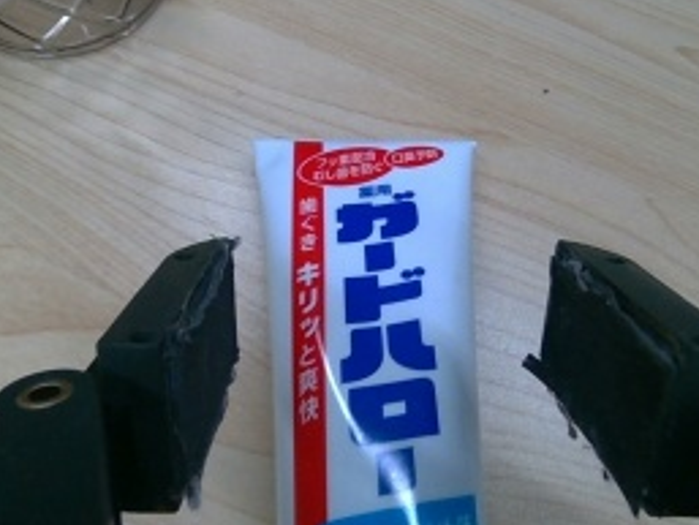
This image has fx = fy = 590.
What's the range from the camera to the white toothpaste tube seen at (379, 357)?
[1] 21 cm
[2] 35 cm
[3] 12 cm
[3] 12 cm
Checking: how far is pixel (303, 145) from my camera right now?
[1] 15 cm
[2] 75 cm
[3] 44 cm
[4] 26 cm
[1] 15 cm
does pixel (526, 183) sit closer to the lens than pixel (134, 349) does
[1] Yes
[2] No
[2] No
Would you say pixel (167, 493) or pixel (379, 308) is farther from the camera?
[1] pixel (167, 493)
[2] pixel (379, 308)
[2] pixel (379, 308)
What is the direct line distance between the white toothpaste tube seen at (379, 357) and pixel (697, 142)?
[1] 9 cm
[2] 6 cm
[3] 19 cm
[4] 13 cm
[4] 13 cm
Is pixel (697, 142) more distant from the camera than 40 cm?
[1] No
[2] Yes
[1] No
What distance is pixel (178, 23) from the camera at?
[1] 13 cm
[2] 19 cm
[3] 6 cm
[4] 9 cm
[2] 19 cm
